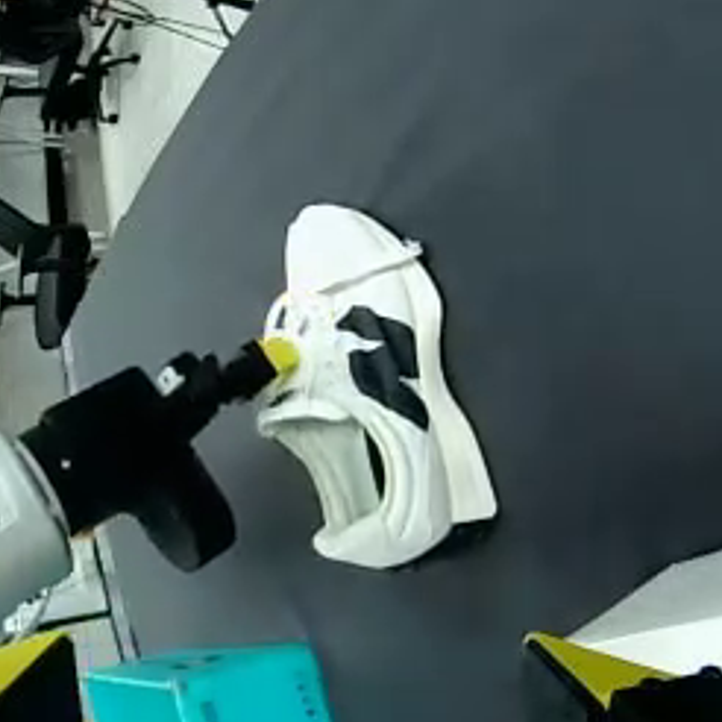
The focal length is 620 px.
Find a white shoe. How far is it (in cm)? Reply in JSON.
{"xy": [368, 412], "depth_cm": 39.7}
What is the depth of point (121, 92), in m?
3.10
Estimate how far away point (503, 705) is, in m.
0.41
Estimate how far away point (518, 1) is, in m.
0.35
